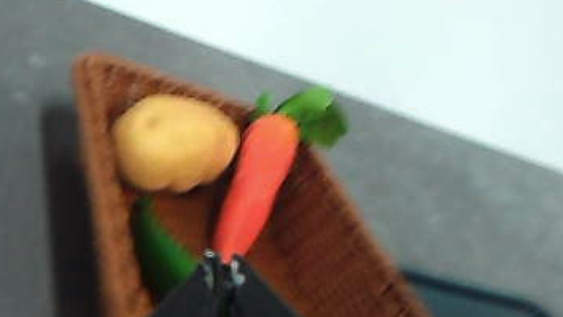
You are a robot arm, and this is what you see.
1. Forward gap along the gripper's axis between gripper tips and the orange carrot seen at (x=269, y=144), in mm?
353mm
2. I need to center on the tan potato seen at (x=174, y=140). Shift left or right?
Left
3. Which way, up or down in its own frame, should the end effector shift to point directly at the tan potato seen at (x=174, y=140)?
Down
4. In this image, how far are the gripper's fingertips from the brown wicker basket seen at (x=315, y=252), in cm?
35.1cm
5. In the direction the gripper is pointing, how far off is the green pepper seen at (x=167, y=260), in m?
0.228m
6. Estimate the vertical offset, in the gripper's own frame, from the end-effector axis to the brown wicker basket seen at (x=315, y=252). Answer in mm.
Down 168mm
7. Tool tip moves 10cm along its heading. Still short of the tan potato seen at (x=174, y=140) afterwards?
Yes
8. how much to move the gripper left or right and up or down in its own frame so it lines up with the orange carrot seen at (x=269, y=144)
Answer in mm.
Right 32mm and down 111mm
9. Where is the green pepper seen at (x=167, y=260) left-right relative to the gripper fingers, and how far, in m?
Left 0.030m
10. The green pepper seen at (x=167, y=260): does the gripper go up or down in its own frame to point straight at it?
Down
